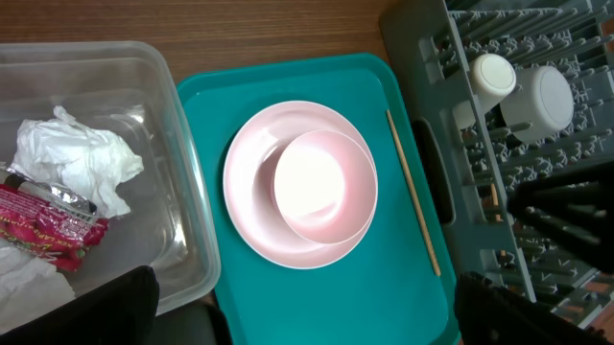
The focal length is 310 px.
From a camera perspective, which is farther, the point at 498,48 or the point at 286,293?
the point at 498,48

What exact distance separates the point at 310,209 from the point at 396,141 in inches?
6.41

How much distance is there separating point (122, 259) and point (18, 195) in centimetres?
9.4

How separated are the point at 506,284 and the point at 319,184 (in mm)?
269

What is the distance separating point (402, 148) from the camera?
0.434m

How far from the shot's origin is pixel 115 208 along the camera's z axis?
25.6 centimetres

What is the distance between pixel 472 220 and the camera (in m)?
0.404

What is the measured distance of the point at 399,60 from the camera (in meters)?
0.437

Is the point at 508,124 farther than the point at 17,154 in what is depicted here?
Yes

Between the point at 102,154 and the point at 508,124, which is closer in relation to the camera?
the point at 102,154

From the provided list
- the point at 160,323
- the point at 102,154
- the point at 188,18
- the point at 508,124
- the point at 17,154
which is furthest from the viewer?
the point at 508,124

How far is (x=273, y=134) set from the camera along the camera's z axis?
13.88 inches

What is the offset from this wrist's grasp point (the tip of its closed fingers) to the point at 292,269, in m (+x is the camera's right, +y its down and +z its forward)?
(-0.017, 0.073, 0.252)

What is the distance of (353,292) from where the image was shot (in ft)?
1.228

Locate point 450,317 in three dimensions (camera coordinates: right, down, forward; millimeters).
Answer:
(197, 200, 428)

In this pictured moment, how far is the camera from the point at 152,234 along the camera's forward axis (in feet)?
0.962

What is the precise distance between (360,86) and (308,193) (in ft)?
0.544

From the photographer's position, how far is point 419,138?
1.444 ft

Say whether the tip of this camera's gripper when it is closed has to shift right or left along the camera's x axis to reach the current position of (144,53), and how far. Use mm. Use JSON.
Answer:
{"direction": "left", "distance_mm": 117}

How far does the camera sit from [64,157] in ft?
0.788

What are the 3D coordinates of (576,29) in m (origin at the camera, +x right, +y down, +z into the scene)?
(0.455, -0.246, 0.524)

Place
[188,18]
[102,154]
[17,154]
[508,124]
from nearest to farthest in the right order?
[17,154] → [102,154] → [188,18] → [508,124]

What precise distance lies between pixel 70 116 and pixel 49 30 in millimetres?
102

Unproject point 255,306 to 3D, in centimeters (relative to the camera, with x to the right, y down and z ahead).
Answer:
(-5.5, 13.9, 32.6)

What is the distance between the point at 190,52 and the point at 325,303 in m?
0.318

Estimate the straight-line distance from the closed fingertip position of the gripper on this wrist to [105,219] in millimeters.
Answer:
228

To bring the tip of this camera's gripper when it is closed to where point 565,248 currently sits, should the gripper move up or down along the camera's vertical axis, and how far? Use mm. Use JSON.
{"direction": "down", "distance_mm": 25}
